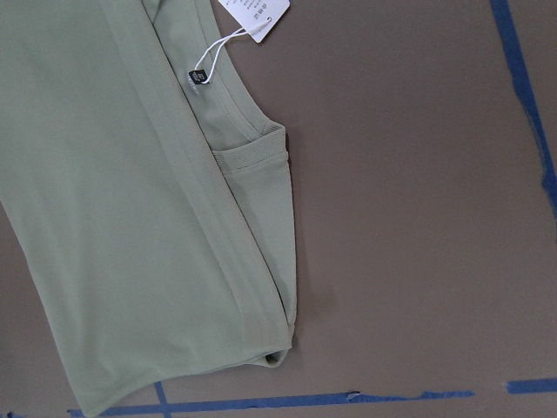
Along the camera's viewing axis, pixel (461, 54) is 277 mm out.
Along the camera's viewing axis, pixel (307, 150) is 330 mm out.
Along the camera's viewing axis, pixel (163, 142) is 378 mm out.
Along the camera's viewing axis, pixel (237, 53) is 343 mm out.
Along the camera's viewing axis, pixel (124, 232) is 413 mm out.
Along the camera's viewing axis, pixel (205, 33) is 349 mm out.
